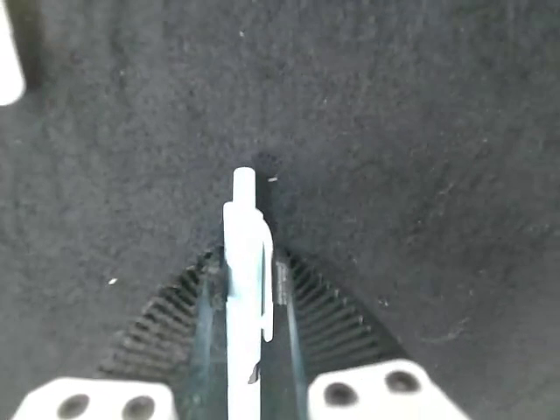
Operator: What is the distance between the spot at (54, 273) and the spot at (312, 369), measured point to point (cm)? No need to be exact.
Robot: 9 cm
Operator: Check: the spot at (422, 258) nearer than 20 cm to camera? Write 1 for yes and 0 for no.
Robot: 1
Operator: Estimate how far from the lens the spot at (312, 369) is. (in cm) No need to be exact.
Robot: 8 cm
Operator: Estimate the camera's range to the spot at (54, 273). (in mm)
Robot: 126 mm
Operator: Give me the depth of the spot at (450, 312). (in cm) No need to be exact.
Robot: 14 cm
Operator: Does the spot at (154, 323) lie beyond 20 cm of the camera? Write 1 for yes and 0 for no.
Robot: 0
